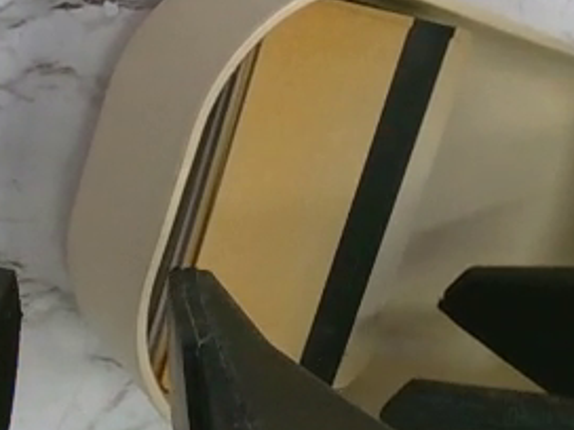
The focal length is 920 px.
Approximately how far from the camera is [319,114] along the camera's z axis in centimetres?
19.5

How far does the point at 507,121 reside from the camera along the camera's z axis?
0.273 meters

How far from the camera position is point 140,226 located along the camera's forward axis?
0.165m

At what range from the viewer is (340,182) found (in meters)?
0.207

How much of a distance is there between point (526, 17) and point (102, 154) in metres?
0.140

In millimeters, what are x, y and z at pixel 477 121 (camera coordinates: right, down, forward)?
(52, -26, 265)

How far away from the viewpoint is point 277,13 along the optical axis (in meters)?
0.160

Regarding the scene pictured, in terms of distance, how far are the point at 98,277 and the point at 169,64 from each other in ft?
0.146

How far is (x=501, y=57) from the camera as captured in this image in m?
0.259

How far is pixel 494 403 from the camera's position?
187 mm

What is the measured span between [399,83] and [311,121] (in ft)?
0.077

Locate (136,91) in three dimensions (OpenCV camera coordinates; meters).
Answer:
(-0.030, -0.024, 0.176)

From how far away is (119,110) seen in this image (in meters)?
0.179

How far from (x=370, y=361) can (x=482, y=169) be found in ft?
0.209

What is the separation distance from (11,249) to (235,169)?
54 mm

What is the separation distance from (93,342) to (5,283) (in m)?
0.091

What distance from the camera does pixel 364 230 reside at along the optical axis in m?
0.219

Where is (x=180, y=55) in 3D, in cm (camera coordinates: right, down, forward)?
(-2.0, -3.0, 16.9)
